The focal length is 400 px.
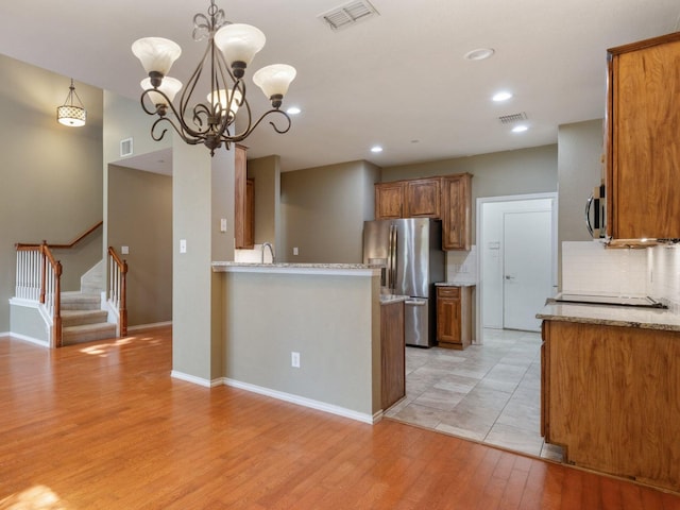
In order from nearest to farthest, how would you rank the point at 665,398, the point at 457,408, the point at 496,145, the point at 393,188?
the point at 665,398 → the point at 457,408 → the point at 496,145 → the point at 393,188

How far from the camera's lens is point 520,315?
21.0 feet

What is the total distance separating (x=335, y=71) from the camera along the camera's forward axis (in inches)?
119

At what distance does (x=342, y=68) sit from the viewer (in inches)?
117

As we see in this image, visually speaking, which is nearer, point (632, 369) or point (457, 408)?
point (632, 369)

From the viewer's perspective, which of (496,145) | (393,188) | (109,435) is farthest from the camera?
(393,188)

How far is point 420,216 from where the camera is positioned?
18.8 feet

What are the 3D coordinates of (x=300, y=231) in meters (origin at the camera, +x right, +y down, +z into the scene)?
(-0.65, -0.39, 6.57)

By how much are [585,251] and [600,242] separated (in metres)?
0.43

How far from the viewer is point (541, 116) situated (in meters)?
3.99

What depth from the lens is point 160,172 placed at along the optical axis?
6.55m

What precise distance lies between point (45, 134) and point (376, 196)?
17.1ft

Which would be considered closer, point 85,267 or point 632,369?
point 632,369

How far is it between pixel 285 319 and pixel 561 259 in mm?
2970

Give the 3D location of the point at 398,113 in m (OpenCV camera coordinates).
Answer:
(0.58, -1.39, 3.93)

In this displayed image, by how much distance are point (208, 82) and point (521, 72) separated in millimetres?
2421

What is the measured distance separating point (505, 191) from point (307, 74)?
3361mm

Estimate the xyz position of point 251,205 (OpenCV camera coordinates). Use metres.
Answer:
(-1.29, -0.72, 5.84)

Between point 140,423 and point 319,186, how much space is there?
4360 millimetres

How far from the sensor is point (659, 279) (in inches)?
124

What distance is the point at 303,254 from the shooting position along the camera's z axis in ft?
21.5

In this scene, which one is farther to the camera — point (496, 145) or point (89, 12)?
point (496, 145)

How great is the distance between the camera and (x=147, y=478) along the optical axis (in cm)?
208
